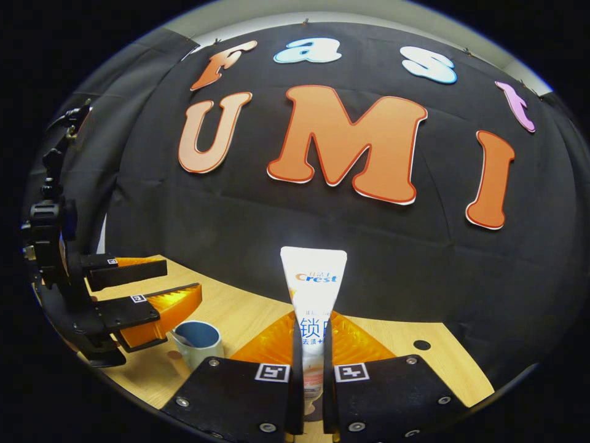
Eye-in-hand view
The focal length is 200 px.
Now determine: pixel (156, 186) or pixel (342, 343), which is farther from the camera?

The more distant is pixel (156, 186).

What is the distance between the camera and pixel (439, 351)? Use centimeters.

It's about 28.0 cm away.

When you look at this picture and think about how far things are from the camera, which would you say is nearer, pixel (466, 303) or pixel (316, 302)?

It's pixel (316, 302).

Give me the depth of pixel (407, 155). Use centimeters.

Depth: 36.6 cm.

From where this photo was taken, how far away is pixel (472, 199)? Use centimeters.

Depth: 33.0 cm.

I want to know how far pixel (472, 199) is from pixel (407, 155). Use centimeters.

Somewhere around 21.2 cm.

